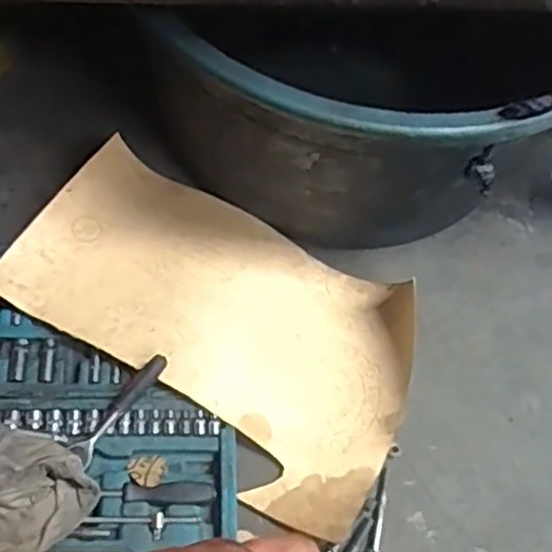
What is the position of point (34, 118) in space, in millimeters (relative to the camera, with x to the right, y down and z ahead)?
(-332, -216, 960)

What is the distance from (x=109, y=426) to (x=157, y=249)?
22.1 cm

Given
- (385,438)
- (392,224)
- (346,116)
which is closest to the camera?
(346,116)

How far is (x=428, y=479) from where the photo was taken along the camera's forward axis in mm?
721

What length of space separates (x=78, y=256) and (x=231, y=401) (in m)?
0.25

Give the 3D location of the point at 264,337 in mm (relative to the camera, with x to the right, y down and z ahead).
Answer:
(-13, 68, 768)

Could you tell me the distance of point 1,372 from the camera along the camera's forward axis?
2.356 ft

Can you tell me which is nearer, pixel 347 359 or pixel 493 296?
pixel 347 359

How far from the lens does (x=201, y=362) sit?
2.389ft

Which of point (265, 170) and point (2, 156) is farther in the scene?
point (2, 156)

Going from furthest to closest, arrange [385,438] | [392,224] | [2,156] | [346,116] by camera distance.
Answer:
1. [2,156]
2. [392,224]
3. [385,438]
4. [346,116]

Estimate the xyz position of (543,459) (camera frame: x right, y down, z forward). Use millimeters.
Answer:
(280, 193, 742)

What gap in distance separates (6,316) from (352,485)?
1.357 feet

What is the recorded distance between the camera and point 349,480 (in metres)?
0.70

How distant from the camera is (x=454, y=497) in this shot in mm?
715

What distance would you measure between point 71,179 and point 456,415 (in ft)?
1.69

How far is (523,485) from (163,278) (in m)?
0.44

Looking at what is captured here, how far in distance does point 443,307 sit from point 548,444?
0.627 ft

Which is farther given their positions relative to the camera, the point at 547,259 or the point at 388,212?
the point at 547,259

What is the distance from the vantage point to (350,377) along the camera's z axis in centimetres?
76.9

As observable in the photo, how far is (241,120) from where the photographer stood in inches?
27.43

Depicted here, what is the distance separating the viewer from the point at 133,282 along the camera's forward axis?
0.77m

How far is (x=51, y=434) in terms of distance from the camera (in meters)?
0.67
